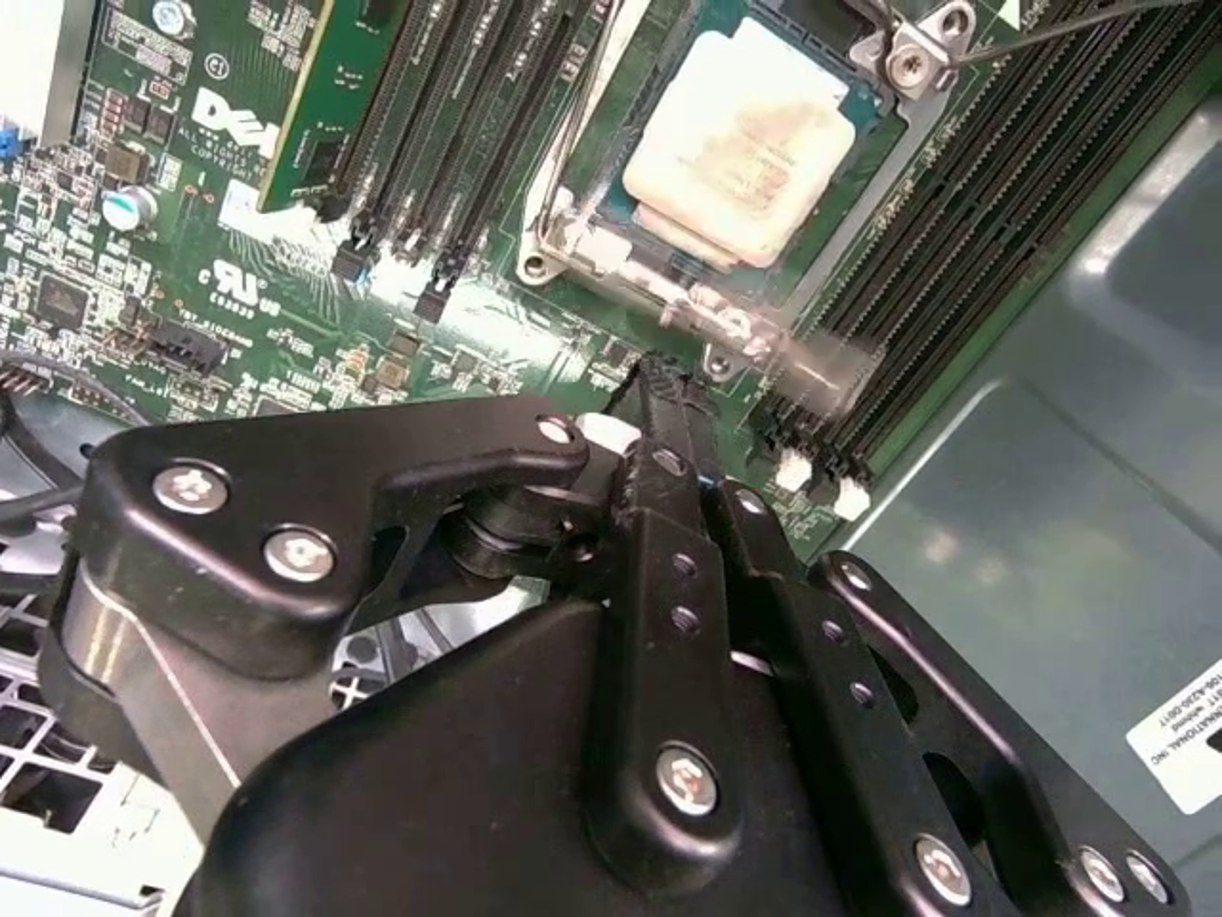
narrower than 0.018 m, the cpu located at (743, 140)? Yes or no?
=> No.
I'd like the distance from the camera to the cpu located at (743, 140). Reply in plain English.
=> In camera coordinates, the cpu located at (743, 140) has a depth of 0.169 m.
